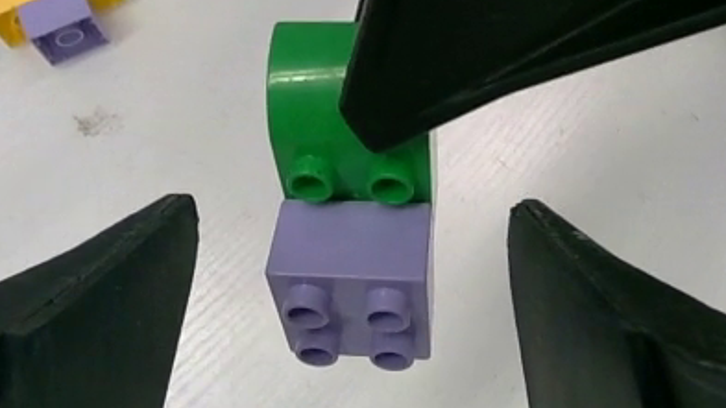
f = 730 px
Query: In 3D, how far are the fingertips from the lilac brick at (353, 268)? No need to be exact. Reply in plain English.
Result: The straight-line distance between the gripper tips and the lilac brick at (353, 268) is 2 cm.
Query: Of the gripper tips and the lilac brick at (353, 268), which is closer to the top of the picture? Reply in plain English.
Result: The gripper tips are closer to the top edge than the lilac brick at (353, 268).
